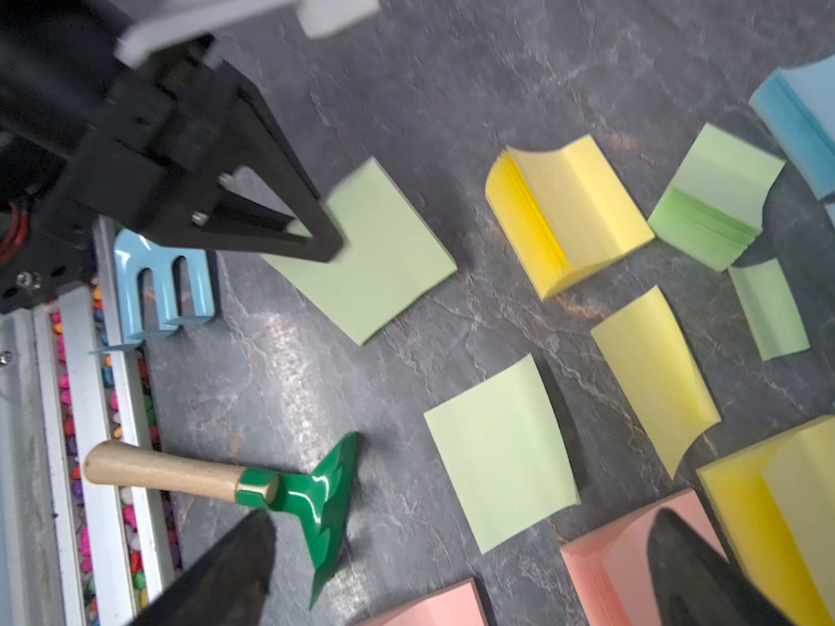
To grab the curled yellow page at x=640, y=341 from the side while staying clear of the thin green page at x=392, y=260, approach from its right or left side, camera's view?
Right.
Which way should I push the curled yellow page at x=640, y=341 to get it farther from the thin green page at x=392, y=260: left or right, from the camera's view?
Right.
